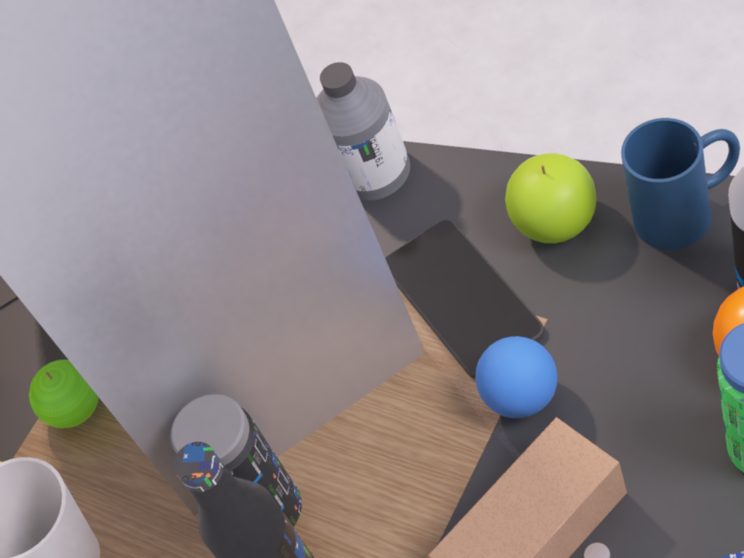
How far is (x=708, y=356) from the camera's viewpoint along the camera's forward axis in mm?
1257

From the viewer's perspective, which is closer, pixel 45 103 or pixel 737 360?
pixel 45 103

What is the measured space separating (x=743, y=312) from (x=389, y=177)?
1.226 ft

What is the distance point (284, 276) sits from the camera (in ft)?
3.782

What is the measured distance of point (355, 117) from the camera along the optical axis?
1.349 m

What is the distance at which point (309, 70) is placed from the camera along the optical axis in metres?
2.422

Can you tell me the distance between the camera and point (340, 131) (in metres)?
1.355

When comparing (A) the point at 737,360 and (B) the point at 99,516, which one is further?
(B) the point at 99,516

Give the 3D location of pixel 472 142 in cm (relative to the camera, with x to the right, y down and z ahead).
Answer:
(14.8, -20.1, 225.9)

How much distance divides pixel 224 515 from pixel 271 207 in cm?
22.1

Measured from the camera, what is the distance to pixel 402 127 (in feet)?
7.575

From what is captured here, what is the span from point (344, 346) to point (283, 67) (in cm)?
31.4

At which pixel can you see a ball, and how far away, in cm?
[516,377], 121.8 cm

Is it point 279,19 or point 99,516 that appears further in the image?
point 99,516

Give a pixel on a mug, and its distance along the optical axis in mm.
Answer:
(679, 197), 1261 mm

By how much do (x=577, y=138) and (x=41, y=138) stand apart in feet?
4.516

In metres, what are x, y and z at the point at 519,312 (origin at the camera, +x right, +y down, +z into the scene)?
(0.127, 0.028, 1.315)

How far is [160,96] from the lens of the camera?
0.970m

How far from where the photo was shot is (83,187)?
0.983 m
